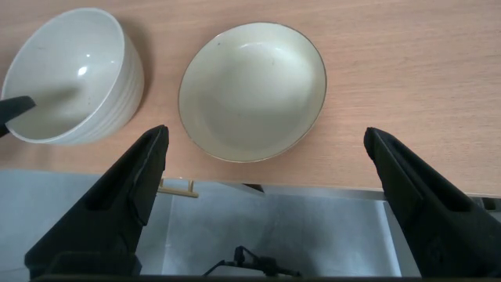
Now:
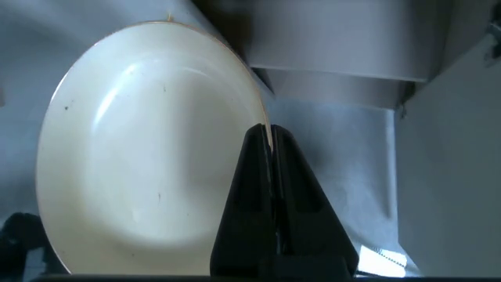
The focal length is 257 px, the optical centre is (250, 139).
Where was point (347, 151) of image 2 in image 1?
[346, 242]
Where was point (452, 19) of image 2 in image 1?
hidden
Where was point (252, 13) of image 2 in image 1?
hidden
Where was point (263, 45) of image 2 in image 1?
hidden
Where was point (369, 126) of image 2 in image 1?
[363, 215]
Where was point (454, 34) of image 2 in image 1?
hidden
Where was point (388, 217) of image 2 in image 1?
out of view
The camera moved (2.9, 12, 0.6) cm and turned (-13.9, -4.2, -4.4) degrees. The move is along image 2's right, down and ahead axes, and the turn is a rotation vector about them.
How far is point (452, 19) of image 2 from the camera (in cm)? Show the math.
Same point in image 1: hidden, so can't triangulate
Depth ~ 47.4 cm
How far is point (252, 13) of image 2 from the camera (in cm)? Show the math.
Same point in image 1: hidden, so can't triangulate
Depth ~ 64.0 cm
